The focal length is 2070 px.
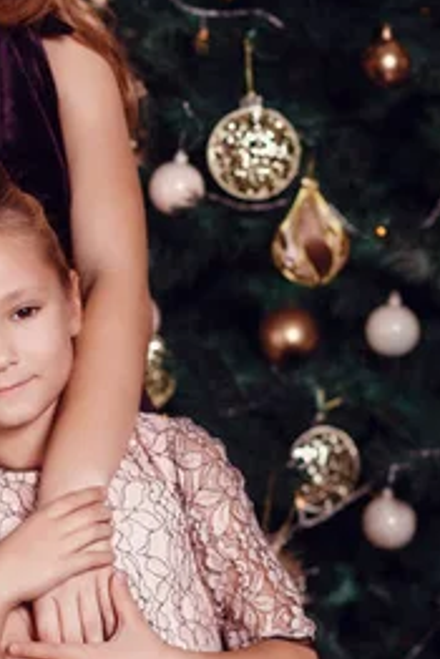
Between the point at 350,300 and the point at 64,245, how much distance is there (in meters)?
0.87

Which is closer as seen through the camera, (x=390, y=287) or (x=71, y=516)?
(x=71, y=516)

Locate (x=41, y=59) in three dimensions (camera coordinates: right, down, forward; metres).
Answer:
(-0.17, -0.26, 1.99)

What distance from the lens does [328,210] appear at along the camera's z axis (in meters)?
2.71

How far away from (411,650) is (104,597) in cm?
132

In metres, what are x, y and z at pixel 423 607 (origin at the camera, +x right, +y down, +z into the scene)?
(0.29, 0.39, 2.96)

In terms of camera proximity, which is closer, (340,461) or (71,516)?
(71,516)

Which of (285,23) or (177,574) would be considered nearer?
(177,574)

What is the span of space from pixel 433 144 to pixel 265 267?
0.29m

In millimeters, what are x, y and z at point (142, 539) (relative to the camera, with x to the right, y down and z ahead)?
(-68, 182, 1807)

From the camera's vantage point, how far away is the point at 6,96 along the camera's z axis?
197cm

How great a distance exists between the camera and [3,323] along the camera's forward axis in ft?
5.77

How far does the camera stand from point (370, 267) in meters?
2.87

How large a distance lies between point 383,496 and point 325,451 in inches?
4.4

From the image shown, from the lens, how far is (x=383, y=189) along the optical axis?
286cm

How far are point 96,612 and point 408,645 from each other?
4.35 ft

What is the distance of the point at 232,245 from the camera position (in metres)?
2.80

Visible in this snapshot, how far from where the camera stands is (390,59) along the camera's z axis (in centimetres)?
270

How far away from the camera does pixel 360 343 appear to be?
2909mm

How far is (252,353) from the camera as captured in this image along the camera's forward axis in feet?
9.58

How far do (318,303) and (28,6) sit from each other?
3.36 feet
